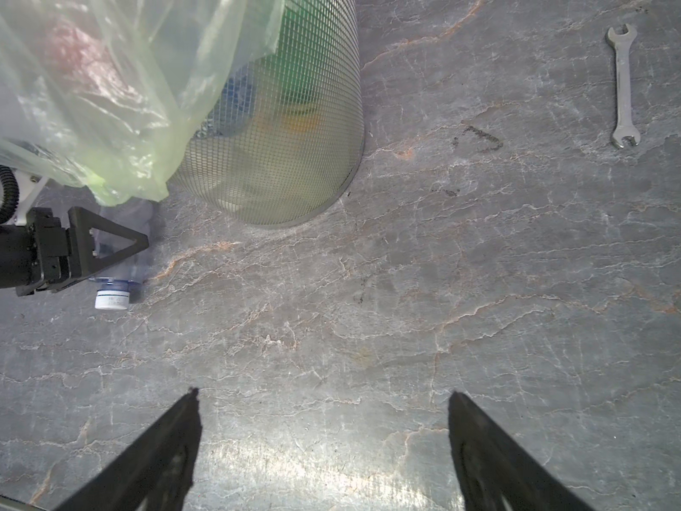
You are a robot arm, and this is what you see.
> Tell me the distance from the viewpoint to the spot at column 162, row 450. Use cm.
7.2cm
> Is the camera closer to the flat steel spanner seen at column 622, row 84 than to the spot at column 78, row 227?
no
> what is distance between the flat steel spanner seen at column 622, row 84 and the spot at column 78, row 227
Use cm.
55.4cm
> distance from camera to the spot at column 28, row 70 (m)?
0.078m
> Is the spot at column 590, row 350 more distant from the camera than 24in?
no
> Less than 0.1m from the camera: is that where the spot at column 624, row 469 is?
no
